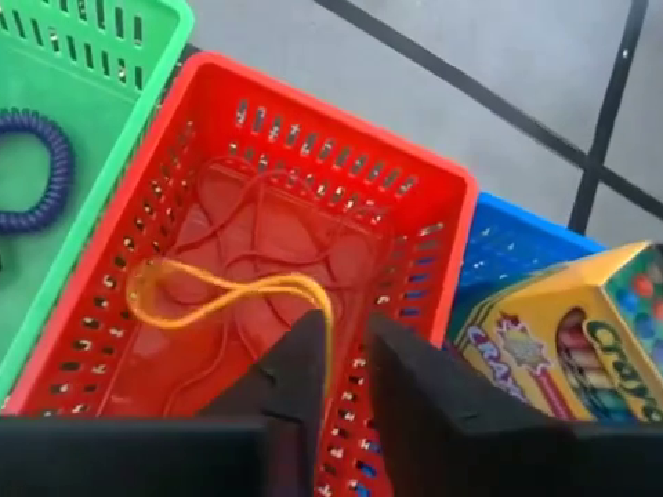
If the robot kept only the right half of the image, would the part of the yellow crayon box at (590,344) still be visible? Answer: yes
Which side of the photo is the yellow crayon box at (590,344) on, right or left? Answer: right
